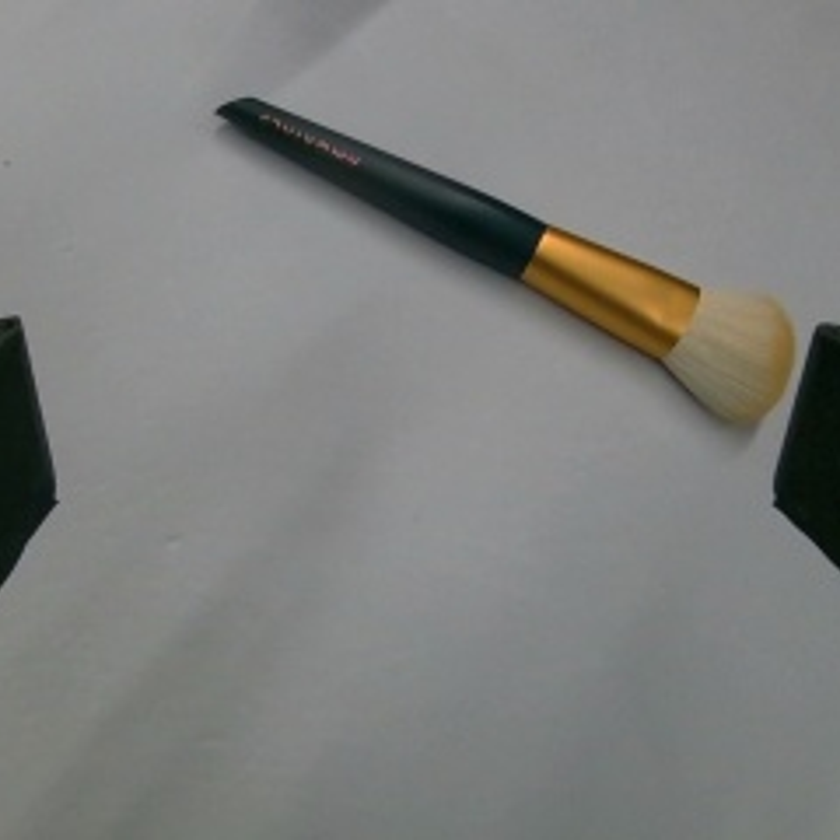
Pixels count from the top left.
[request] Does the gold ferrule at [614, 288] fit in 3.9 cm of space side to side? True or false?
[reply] True
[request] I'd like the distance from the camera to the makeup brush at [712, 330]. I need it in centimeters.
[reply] Approximately 20.3 cm
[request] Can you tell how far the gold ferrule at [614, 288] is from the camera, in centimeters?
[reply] Approximately 20.8 cm
